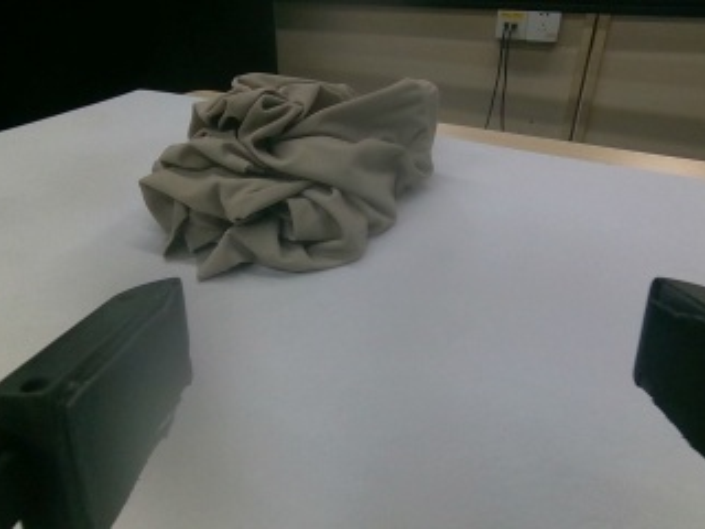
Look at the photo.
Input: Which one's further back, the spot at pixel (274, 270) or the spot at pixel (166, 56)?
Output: The spot at pixel (166, 56).
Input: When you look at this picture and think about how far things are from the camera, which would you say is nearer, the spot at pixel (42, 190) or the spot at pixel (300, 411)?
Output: The spot at pixel (300, 411).
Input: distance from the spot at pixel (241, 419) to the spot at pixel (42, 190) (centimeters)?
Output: ~31.3 cm.
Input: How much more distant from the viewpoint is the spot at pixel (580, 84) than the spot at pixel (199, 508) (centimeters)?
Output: ~122.5 cm.
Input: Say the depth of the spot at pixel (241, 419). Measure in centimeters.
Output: ~19.5 cm.
